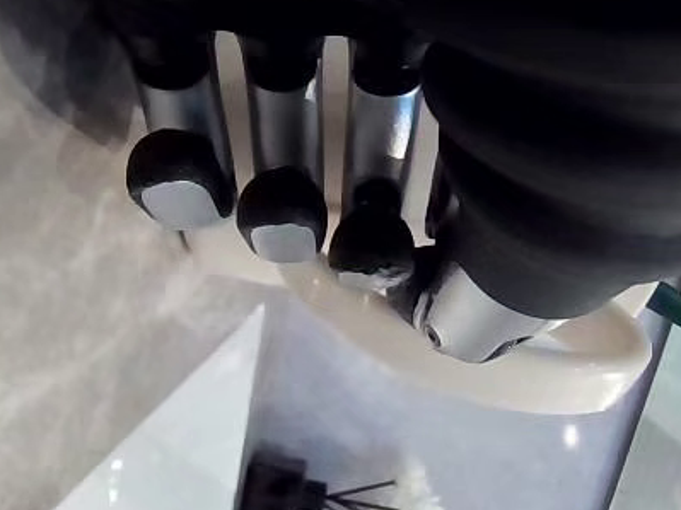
Seen from the camera, the cup wall near x=533, y=379 lies further off than pixel x=541, y=227 by about 3.2 in.
The 3D distance between the cup wall near x=533, y=379 and pixel x=93, y=222 comes to 5.2 in.
Along the camera's viewing axis, pixel x=593, y=265 is 2.8 in out.
Along the camera's viewing axis, pixel x=374, y=258 is 4.2 in out.
In camera coordinates, pixel x=93, y=222 has a depth of 5.4 in.
Out of pixel x=526, y=52 and pixel x=408, y=98, closest to the camera is pixel x=526, y=52.
From where the picture was taken, pixel x=550, y=248 is about 2.8 in away.
The estimated distance from pixel x=593, y=265 to pixel x=541, y=227 is 0.3 in.
